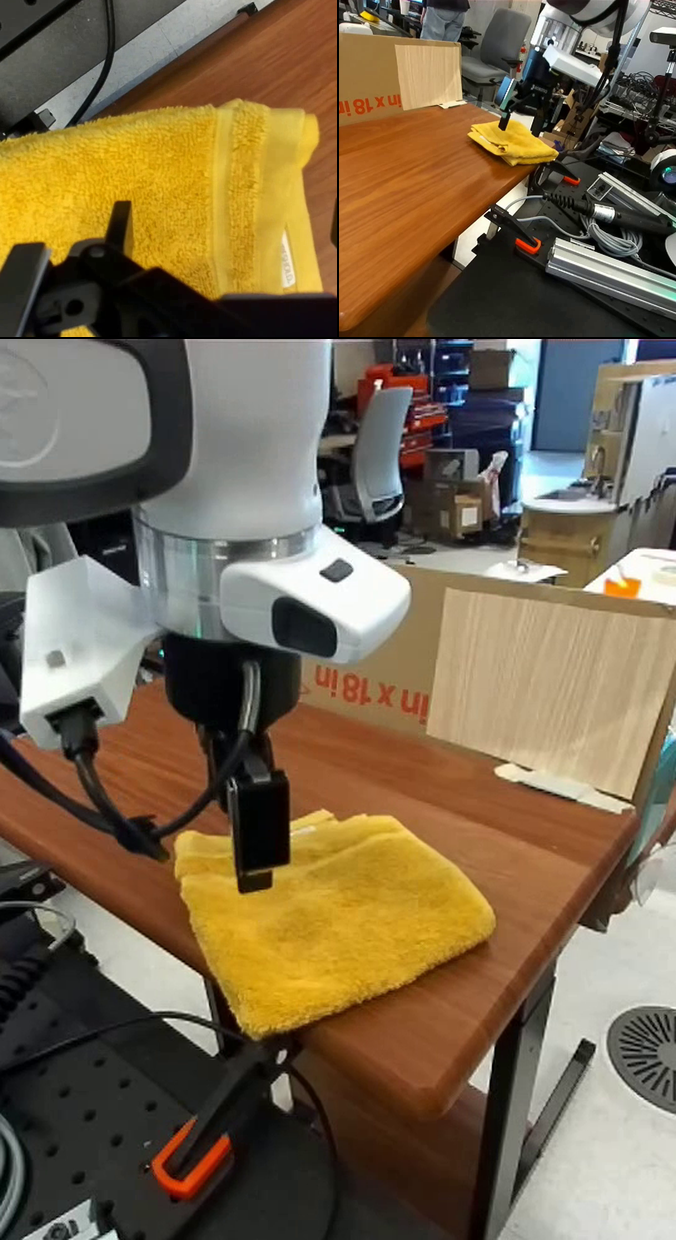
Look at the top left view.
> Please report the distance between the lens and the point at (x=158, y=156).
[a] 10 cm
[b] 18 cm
b
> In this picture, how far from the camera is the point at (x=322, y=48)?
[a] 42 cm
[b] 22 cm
b
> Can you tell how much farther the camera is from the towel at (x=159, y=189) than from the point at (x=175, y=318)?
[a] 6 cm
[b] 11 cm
b
